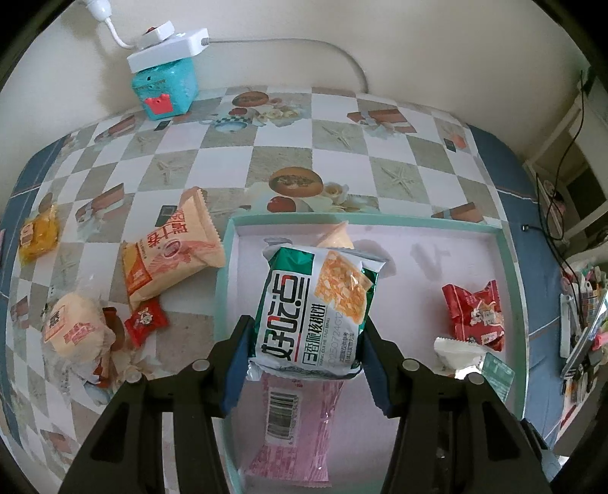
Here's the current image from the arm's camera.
depth at the pink packet at pixel (300, 422) (millimeters): 118
nearer item, point (225, 360) vs the orange packet at pixel (171, 247): point (225, 360)
the small red candy at pixel (146, 321) distance from lens (millimeters): 153
